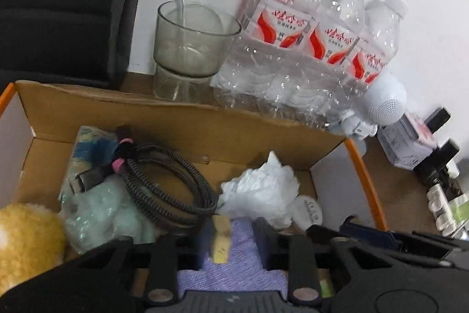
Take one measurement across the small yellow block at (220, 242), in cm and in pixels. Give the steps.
Physical span ~ 3.7 cm
Edges: (219, 263), (222, 215)
Apparent span = sqrt((222 - 219)**2 + (263 - 215)**2) = 48 px
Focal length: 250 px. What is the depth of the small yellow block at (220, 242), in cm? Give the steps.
Distance from the camera = focal length * physical span / apparent span = 250 * 3.7 / 48 = 19.3 cm
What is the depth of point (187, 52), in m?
0.211
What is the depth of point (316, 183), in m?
0.276
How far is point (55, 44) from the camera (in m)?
0.141
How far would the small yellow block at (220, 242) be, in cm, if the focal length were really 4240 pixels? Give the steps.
Distance from the camera = focal length * physical span / apparent span = 4240 * 3.7 / 48 = 326.8 cm
